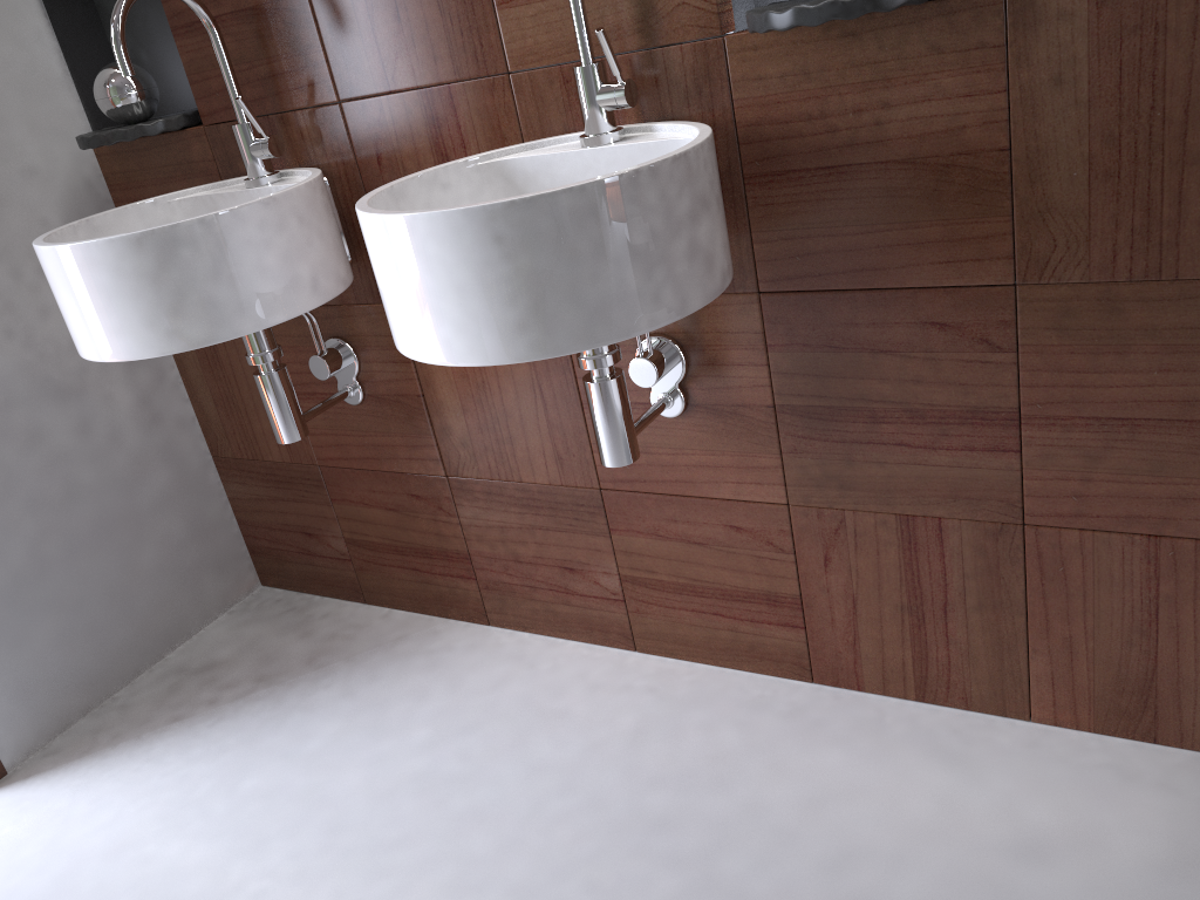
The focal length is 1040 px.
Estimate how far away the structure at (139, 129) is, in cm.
180.5
